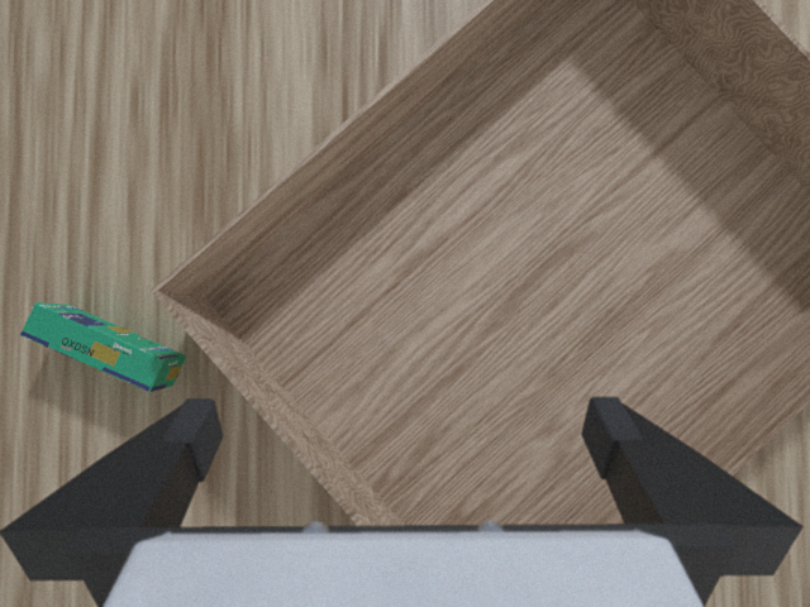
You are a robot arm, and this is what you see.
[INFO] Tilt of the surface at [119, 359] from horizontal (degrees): 0 degrees
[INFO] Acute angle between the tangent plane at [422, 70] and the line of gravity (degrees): 1 degree
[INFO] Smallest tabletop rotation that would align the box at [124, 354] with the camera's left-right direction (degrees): 24 degrees
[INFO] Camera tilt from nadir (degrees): 3 degrees
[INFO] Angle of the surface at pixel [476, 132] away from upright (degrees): 90 degrees
